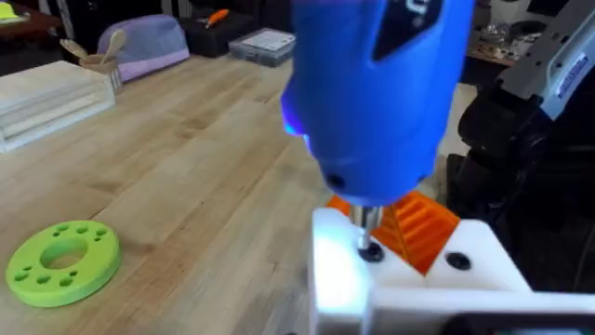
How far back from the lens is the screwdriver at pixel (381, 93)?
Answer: ~8 centimeters
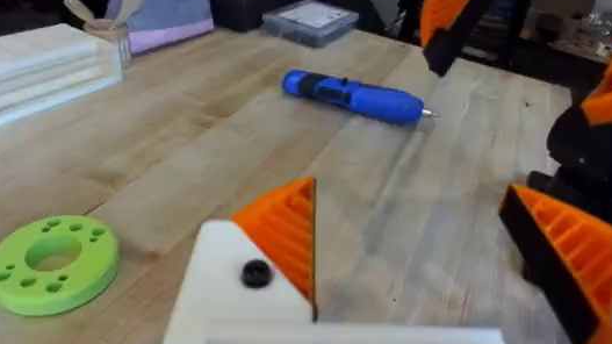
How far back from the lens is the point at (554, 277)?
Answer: ~13 centimeters
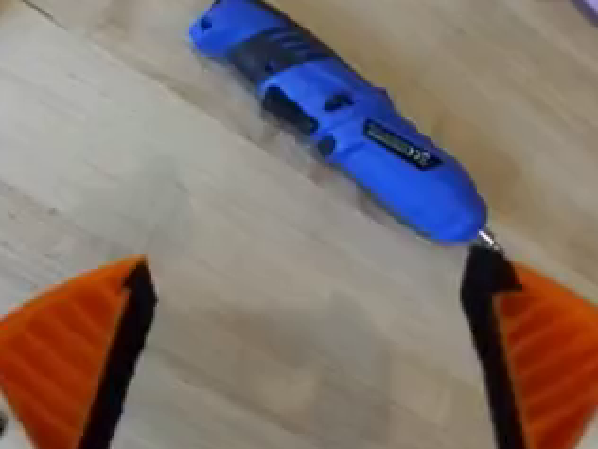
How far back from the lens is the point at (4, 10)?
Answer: ~39 centimeters
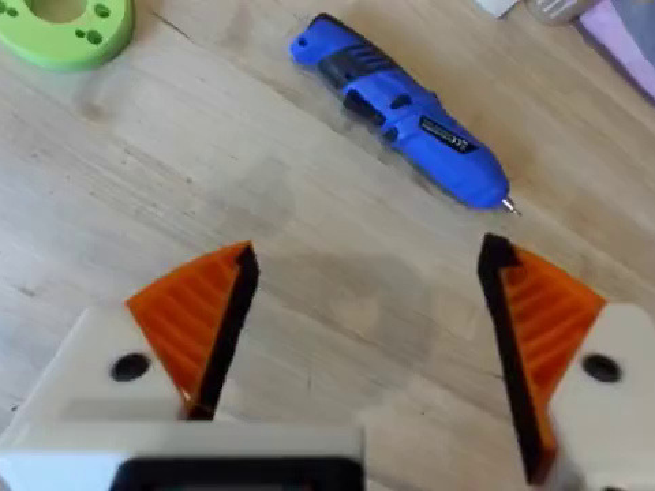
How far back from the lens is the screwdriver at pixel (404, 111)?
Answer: ~38 centimeters
